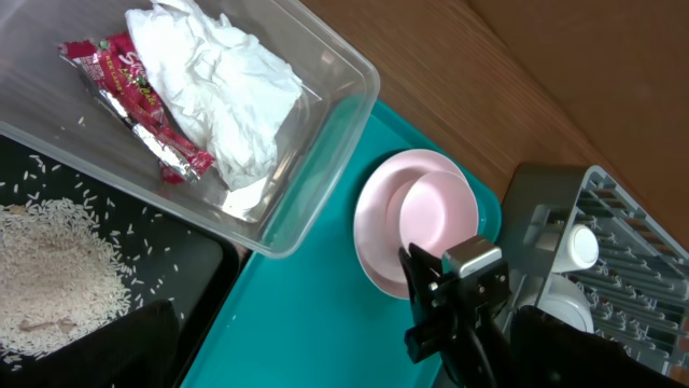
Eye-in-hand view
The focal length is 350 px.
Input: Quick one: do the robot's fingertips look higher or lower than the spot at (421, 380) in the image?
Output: The robot's fingertips are higher in the image.
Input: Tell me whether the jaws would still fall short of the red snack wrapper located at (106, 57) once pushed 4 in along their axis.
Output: yes
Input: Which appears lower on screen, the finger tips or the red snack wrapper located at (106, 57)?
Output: In the shot, the finger tips appear lower than the red snack wrapper located at (106, 57).
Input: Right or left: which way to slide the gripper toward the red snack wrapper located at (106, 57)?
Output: That's left.
